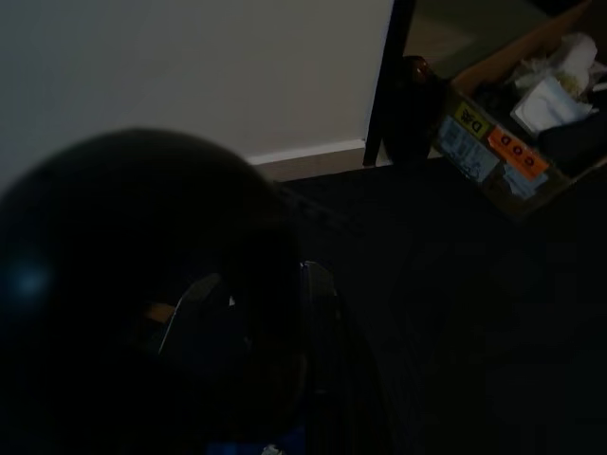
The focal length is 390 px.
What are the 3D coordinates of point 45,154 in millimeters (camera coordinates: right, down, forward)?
(-432, -112, 642)

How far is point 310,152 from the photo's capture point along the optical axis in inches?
30.97

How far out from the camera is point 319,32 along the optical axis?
1.812ft

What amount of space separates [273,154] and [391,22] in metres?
0.33

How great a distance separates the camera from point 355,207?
82.2 centimetres

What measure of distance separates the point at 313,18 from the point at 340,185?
1.250 ft

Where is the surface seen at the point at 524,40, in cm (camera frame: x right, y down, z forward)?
(46.1, -37.4, 79.1)

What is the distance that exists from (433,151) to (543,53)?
1.079 feet

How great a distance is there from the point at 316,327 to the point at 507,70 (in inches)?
36.94

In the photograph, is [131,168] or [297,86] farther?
[297,86]

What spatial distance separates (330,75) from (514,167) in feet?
1.25

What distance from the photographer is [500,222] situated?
78.9 centimetres

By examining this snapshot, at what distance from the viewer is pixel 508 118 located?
0.72 m

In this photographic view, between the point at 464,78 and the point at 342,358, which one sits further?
the point at 464,78

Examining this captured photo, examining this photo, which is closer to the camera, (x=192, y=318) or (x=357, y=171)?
(x=192, y=318)

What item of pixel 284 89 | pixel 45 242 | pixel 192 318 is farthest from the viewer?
pixel 284 89

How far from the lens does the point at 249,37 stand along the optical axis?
533mm

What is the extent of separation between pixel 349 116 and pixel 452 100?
209 mm

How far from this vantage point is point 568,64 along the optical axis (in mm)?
756

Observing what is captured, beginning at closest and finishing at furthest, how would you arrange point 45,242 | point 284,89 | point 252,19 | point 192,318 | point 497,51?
point 45,242 < point 192,318 < point 252,19 < point 284,89 < point 497,51

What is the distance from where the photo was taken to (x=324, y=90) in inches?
25.74

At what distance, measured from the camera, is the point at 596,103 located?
2.608 feet

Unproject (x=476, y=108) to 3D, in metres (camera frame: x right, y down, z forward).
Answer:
(0.322, -0.208, 0.707)
